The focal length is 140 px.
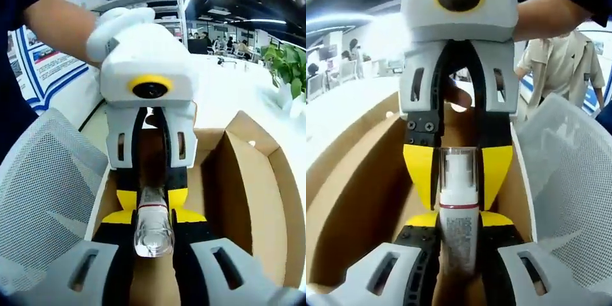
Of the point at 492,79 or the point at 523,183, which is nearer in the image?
the point at 492,79

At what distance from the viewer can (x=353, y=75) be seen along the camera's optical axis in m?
1.964

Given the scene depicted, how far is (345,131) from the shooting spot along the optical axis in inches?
8.41

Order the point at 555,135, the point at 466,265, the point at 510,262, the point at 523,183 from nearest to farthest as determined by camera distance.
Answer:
the point at 510,262 → the point at 466,265 → the point at 523,183 → the point at 555,135

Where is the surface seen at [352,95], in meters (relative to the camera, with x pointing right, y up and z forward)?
(-0.516, 0.274, 0.482)

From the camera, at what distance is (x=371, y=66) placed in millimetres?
2886

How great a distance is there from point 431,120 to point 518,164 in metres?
0.100

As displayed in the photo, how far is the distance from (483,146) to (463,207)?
4.1 centimetres

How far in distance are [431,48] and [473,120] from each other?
163mm

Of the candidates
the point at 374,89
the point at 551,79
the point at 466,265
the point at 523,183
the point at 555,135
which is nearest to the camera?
the point at 466,265

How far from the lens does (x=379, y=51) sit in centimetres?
320.2

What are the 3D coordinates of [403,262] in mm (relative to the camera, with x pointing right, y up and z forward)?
(-26, -50, 45)

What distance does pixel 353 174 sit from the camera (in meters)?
0.098

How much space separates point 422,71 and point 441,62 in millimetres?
16

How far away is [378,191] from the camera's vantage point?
140 millimetres

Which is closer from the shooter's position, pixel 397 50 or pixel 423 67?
pixel 423 67

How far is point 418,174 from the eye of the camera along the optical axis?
3.30 inches

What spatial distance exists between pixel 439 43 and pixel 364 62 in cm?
431.7

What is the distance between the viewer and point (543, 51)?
1.854ft

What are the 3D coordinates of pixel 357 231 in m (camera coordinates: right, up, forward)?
(-0.102, -0.080, 0.095)

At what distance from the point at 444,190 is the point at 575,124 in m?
0.293

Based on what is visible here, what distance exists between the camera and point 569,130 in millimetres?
222

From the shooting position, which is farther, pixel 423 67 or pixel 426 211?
pixel 426 211
